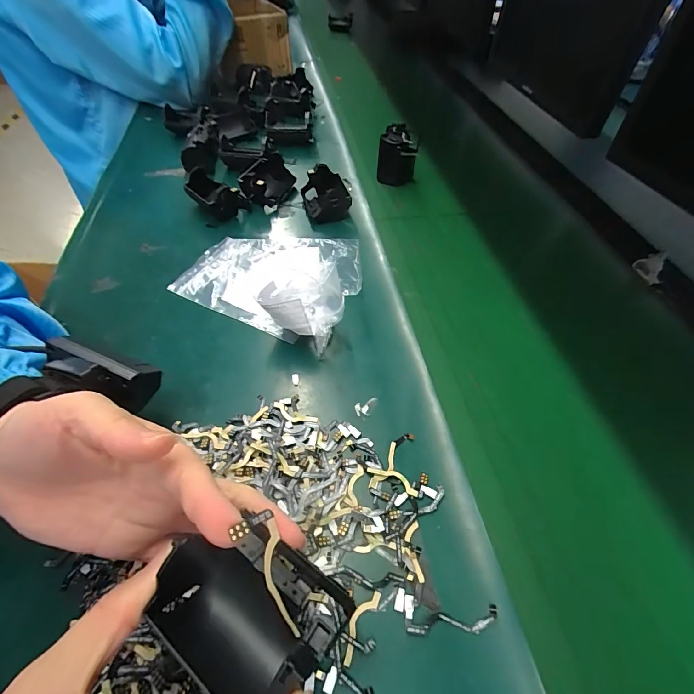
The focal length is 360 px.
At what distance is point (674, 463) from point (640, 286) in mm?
200

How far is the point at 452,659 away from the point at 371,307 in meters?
0.268

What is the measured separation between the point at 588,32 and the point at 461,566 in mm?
993

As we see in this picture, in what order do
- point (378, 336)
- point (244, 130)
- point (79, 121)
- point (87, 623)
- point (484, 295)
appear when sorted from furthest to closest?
point (79, 121) > point (244, 130) > point (484, 295) > point (378, 336) > point (87, 623)

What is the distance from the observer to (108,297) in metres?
0.368

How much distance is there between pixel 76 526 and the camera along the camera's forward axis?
0.184m

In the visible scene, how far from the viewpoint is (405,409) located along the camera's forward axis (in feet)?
0.940

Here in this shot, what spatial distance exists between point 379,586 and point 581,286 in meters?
0.457

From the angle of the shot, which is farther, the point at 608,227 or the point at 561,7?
the point at 561,7

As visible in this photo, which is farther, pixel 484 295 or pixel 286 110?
pixel 286 110

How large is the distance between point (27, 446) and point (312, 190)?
42.1 centimetres

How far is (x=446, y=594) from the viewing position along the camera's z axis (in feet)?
0.705

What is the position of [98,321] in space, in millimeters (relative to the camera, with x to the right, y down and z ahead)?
(-239, -24, 347)

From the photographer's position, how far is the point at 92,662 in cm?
12.8

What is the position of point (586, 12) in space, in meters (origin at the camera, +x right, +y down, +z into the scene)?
(0.434, -0.605, 0.654)

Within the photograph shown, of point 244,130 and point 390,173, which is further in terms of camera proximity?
point 244,130

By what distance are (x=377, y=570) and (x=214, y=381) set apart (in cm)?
18.9

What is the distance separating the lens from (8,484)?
17.9 cm

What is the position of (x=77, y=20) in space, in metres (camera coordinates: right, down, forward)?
(-0.428, -0.519, 0.574)

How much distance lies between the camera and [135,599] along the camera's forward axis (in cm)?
14.3

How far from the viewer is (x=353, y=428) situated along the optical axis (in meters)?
0.276

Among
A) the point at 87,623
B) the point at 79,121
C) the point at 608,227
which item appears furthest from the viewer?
the point at 79,121

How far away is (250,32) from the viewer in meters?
0.759
